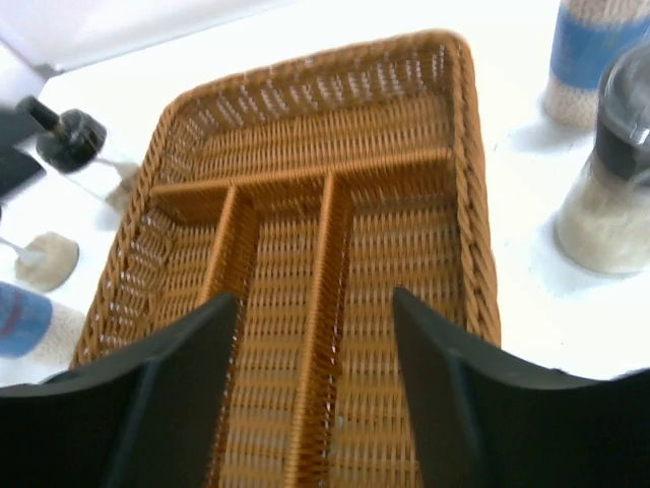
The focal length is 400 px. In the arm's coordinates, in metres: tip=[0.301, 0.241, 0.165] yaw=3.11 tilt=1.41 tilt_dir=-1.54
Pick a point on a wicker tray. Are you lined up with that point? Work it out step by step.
Wicker tray: at (310, 185)
Going straight down, the gripper lands at: (397, 376)
Offset right in the picture: about -0.044 m
Offset up in the picture: about 0.137 m
Picture right, in the arm's axes = (cos(yaw), sin(yaw)) = (cos(3.11), sin(3.11)) = (-1.000, 0.032)
Picture up, in the arm's axes = (-sin(yaw), cos(yaw)) = (-0.032, -1.000)
Move = offset right * picture right + offset up * picture up = -0.044 * (-1.000, 0.032) + 0.137 * (-0.032, -1.000) = (0.040, -0.138) m
New position = tip + move = (0.301, 0.241) + (0.040, -0.138) = (0.341, 0.103) m
Length of the move = sqrt(0.040^2 + (-0.138)^2) = 0.144 m
Lined up (within 0.02 m)? 0.144 >= 0.02, so no
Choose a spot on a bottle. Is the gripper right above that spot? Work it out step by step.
Bottle: at (603, 216)
Going straight down, the gripper lands at: (397, 376)
Offset right in the picture: about 0.132 m
Offset up in the picture: about 0.063 m
Picture right, in the arm's axes = (cos(yaw), sin(yaw)) = (cos(3.11), sin(3.11)) = (-1.000, 0.032)
Picture up, in the arm's axes = (-sin(yaw), cos(yaw)) = (-0.032, -1.000)
Move = offset right * picture right + offset up * picture up = 0.132 * (-1.000, 0.032) + 0.063 * (-0.032, -1.000) = (-0.134, -0.059) m
New position = tip + move = (0.301, 0.241) + (-0.134, -0.059) = (0.167, 0.182) m
Length of the move = sqrt((-0.134)^2 + (-0.059)^2) = 0.146 m
Lined up (within 0.02 m)? 0.146 >= 0.02, so no
